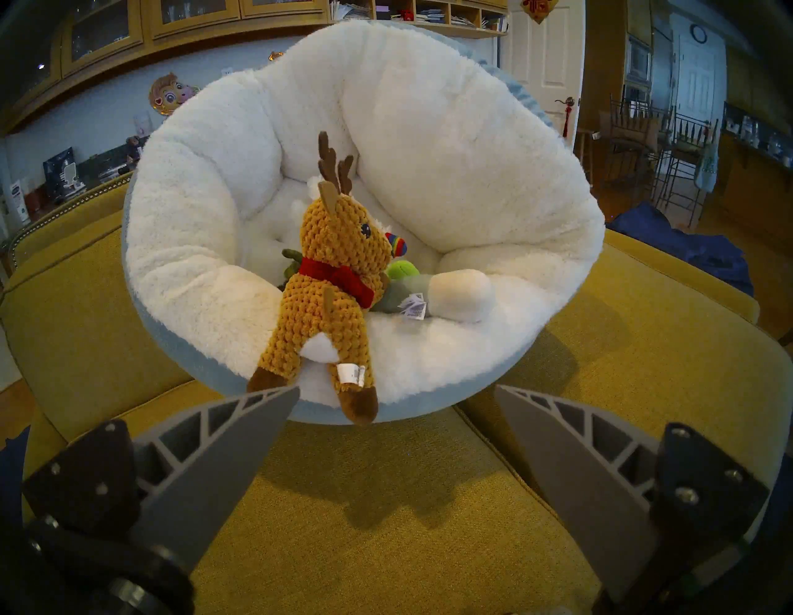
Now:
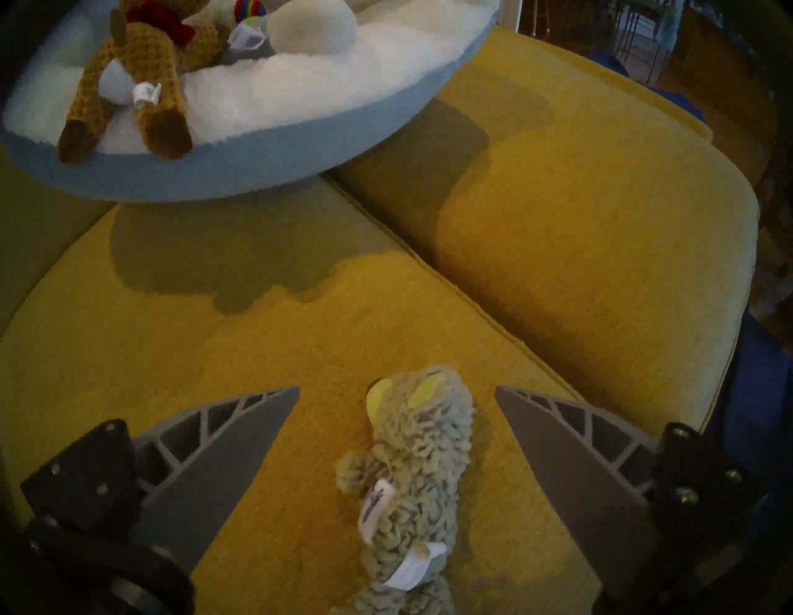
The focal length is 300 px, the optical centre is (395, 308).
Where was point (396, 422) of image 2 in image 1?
out of view
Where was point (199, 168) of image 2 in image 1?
hidden
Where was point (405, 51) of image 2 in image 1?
[526, 314]
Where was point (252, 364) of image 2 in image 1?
[386, 583]
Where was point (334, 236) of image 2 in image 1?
[450, 454]
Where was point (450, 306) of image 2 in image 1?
[555, 535]
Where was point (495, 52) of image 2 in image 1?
hidden
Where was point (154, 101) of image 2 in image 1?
[361, 384]
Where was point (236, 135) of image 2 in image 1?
[405, 396]
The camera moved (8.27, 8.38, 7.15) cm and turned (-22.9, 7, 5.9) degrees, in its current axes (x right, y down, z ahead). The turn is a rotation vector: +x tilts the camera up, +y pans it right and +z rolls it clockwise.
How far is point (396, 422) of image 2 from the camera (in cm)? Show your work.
Match in image 1: out of view, so can't triangulate
Depth ~ 13.8 cm
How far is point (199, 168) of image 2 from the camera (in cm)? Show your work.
Match in image 1: hidden, so can't triangulate
Depth ~ 18.5 cm
